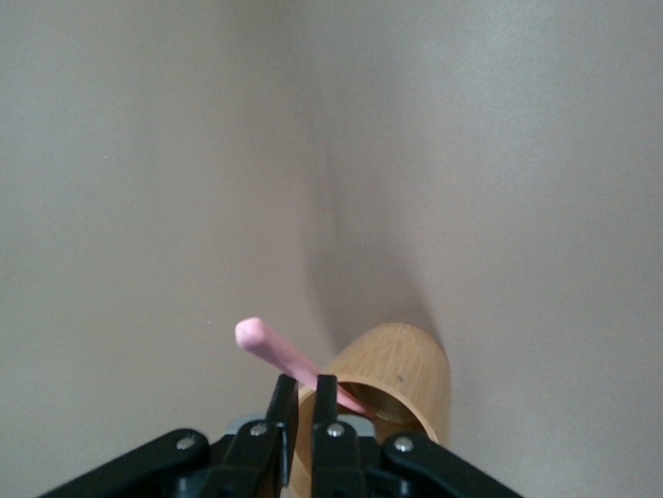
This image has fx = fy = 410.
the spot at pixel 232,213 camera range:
339 millimetres
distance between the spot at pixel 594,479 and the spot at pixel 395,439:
240 millimetres
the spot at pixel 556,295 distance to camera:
267 millimetres
